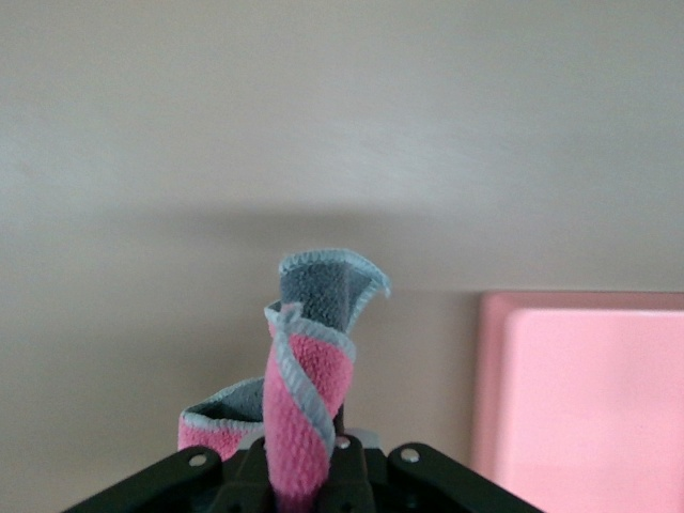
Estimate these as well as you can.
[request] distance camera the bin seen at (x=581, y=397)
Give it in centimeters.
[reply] 41.9
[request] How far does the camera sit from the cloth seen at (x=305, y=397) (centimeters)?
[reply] 10.7
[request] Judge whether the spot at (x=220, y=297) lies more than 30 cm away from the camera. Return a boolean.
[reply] true
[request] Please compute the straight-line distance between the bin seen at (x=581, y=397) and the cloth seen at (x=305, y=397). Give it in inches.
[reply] 16.3
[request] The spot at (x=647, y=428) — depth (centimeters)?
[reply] 42.2
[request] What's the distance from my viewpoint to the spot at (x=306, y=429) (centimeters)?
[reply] 10.3
